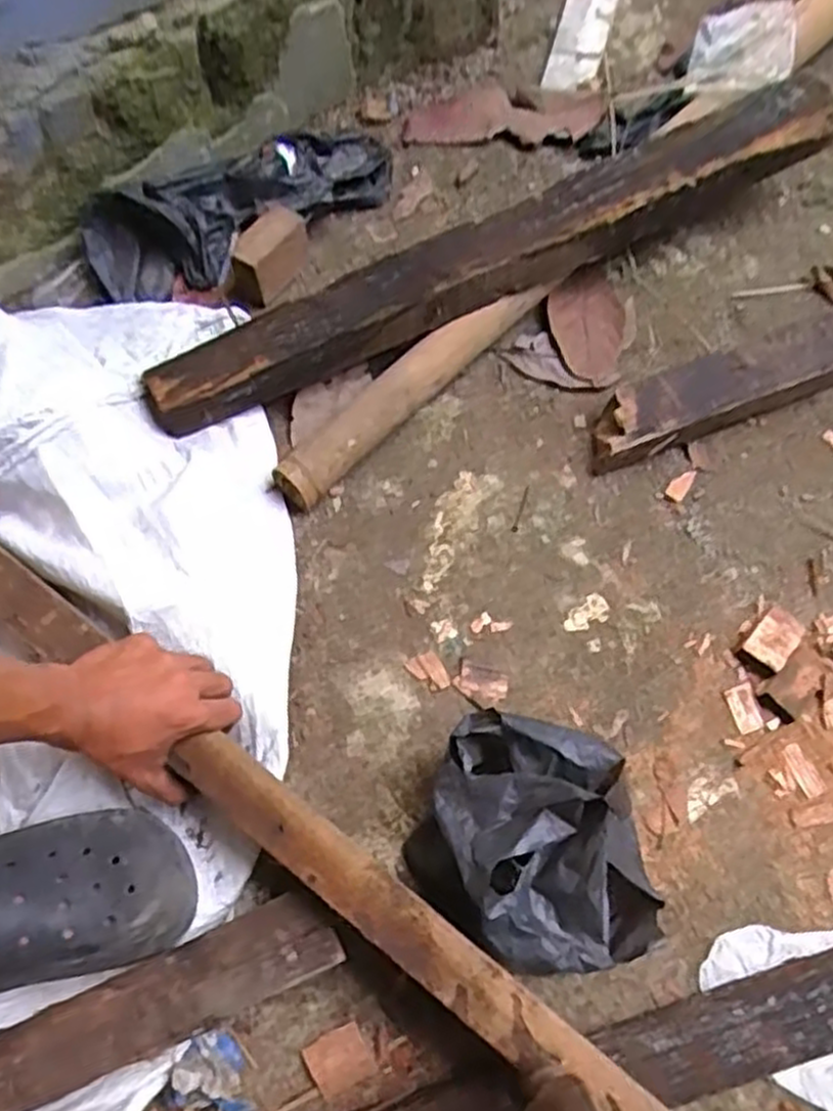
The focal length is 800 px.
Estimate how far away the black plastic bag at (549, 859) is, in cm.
60.2
